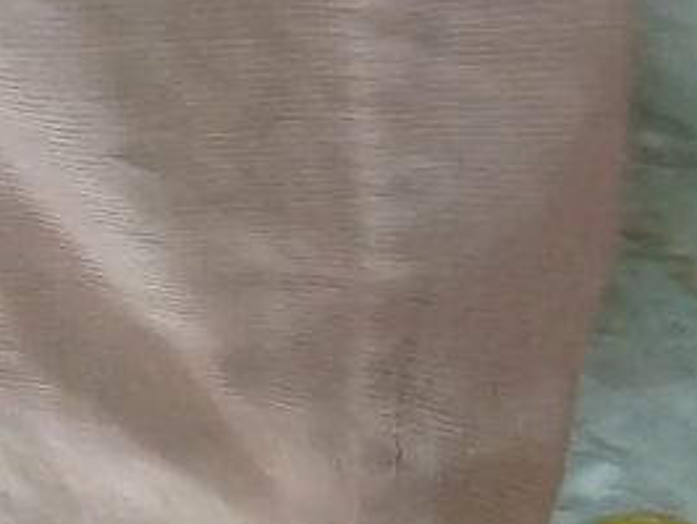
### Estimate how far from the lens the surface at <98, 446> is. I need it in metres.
I'd estimate 0.118 m.

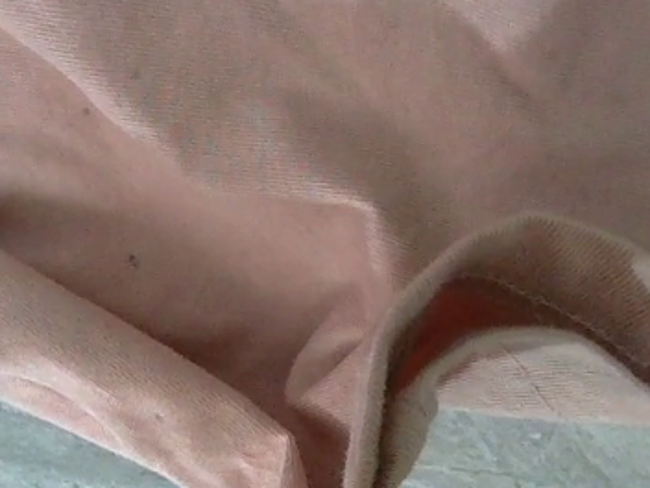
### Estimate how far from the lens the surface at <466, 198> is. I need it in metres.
I'd estimate 0.133 m.

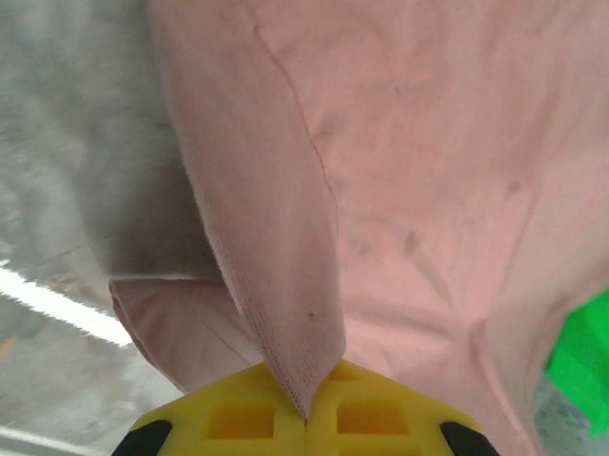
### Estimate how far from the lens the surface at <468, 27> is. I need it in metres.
I'd estimate 0.218 m.

